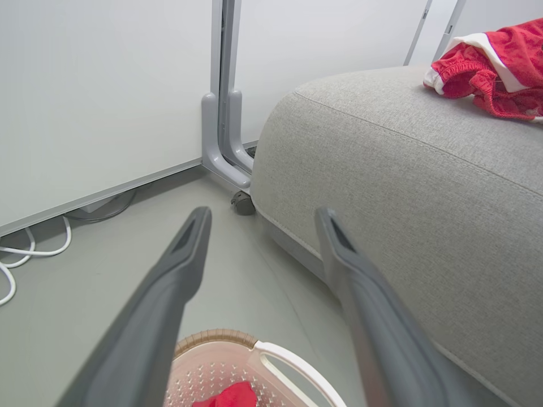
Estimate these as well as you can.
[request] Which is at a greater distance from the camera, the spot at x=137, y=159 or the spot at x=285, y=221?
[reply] the spot at x=137, y=159
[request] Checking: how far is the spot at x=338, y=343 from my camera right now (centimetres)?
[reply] 46.5 cm
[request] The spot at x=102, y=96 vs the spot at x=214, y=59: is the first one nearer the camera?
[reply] yep
